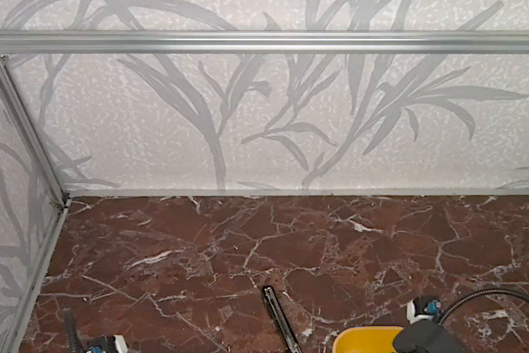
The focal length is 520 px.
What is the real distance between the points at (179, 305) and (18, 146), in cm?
48.6
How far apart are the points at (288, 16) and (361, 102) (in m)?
0.243
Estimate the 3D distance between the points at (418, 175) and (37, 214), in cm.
89.8
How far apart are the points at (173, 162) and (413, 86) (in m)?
0.559
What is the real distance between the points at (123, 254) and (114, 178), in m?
0.222
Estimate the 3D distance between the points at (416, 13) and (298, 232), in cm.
49.8
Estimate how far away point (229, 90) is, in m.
1.071
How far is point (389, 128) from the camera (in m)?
1.155
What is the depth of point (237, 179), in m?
1.252
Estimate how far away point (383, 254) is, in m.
1.135
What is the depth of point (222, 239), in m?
1.156
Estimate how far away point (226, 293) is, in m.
1.061
